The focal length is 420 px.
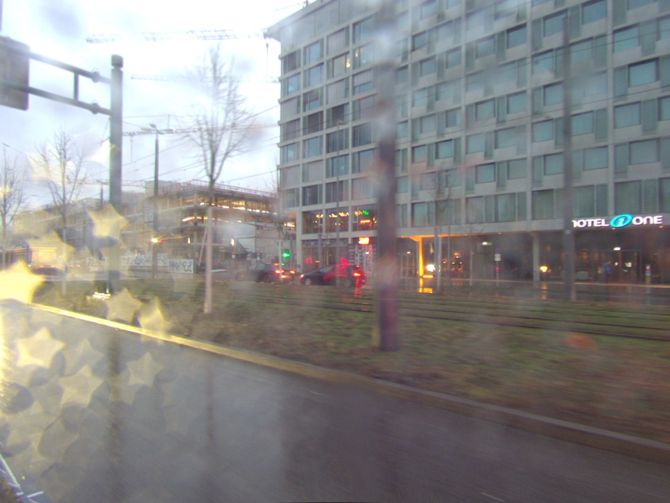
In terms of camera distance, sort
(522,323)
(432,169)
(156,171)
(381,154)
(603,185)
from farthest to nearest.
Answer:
(432,169), (156,171), (603,185), (522,323), (381,154)

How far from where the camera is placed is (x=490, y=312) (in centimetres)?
1059

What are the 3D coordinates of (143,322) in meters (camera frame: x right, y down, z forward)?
(-4.17, 1.50, 9.08)

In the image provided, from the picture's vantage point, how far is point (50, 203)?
52.5 feet

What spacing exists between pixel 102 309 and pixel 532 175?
1331 inches

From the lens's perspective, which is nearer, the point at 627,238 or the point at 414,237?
the point at 627,238

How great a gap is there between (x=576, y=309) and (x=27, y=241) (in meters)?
32.4

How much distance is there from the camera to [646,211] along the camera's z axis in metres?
30.1

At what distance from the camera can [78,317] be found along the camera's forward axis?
34.6ft

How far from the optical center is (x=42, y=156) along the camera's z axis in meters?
16.0

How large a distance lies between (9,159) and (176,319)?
812 inches

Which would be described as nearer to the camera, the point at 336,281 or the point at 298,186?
the point at 336,281

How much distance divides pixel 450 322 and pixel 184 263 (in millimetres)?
59376

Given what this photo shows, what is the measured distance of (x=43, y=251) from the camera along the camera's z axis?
45.5 metres

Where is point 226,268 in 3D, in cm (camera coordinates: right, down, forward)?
(-1886, 283, 7253)

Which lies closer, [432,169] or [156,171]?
[156,171]

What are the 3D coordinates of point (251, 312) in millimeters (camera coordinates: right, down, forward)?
(-2261, 1592, 11273)

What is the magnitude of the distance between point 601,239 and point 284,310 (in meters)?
31.7

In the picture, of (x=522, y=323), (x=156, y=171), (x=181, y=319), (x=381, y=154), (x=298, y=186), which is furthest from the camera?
(x=298, y=186)

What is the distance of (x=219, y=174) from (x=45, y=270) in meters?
45.5

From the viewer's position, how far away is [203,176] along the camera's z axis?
32.1ft

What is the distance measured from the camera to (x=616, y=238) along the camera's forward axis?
1294 inches

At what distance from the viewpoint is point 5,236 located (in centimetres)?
2267
